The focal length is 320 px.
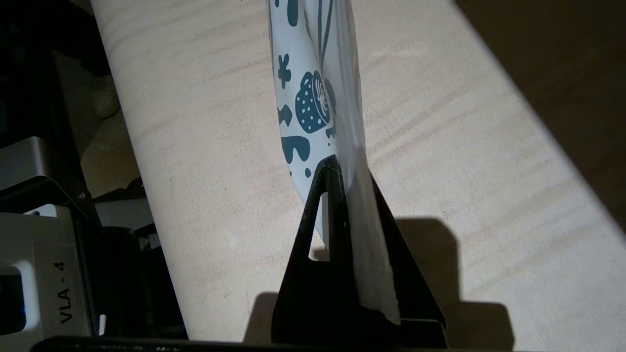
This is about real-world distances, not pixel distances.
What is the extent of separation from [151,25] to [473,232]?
219mm

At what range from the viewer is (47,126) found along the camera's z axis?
0.37 meters

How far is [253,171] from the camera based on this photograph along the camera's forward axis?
0.16 metres

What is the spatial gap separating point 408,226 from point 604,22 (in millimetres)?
141

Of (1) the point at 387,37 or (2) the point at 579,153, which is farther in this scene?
(1) the point at 387,37

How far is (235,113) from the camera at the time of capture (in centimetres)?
17.3

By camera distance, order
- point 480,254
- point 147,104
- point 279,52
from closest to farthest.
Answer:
point 480,254 → point 279,52 → point 147,104

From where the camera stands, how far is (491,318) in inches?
5.25

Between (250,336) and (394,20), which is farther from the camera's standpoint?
(394,20)

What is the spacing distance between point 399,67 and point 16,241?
36.3cm

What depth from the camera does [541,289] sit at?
133 mm

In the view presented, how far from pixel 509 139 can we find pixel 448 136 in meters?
0.03

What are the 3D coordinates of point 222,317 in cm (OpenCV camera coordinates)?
(-4.5, 6.8, 15.0)

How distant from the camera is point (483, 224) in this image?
0.14 m

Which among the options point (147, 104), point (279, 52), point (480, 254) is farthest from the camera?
point (147, 104)

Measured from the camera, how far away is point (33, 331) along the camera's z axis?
0.888 ft

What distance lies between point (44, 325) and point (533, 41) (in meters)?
0.43

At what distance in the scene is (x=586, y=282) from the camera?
0.430 feet

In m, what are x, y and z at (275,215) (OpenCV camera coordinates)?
(-0.020, 0.020, 0.157)

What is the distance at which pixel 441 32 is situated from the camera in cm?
16.6

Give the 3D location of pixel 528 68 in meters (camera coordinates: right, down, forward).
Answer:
(0.106, -0.053, 0.155)

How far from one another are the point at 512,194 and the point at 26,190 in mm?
468

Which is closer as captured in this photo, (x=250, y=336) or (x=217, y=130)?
(x=250, y=336)
